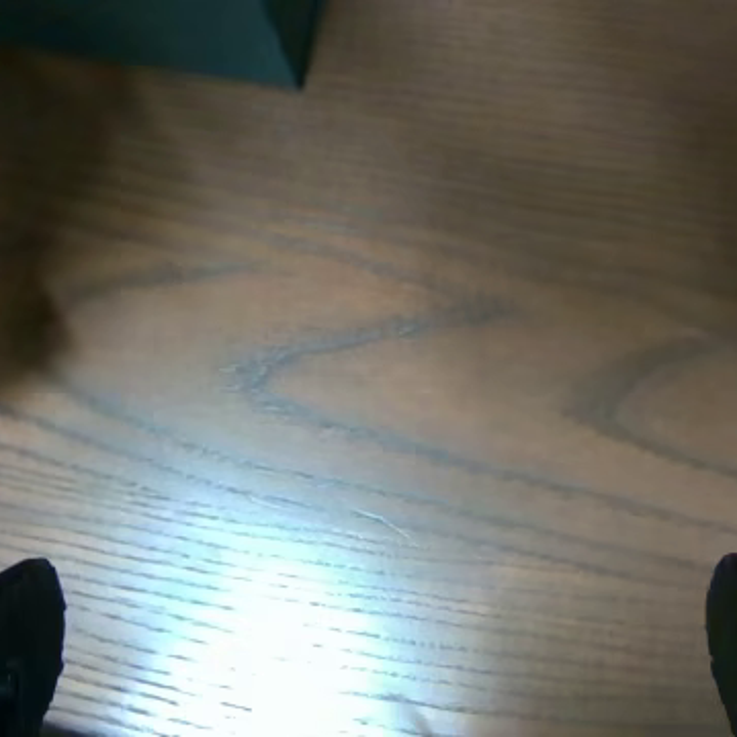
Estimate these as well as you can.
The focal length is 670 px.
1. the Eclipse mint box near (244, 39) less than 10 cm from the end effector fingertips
no
